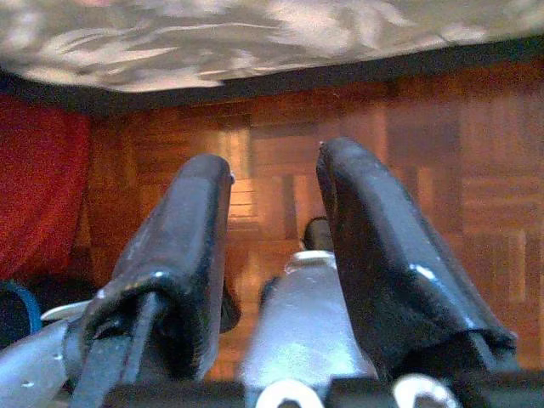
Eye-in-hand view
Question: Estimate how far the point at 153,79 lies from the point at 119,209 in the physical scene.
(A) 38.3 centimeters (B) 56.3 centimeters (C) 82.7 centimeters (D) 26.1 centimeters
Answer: A

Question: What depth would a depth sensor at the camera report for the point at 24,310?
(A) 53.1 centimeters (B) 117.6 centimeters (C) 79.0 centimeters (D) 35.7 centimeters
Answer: A

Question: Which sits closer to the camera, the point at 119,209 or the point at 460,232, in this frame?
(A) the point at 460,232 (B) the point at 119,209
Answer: A

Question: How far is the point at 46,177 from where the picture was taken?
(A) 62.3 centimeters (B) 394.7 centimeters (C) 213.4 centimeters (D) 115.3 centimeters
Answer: A

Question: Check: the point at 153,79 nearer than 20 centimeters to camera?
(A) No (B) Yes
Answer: A

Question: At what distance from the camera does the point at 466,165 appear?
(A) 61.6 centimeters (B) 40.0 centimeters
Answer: A

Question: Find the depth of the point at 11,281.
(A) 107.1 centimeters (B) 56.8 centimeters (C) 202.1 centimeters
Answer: B

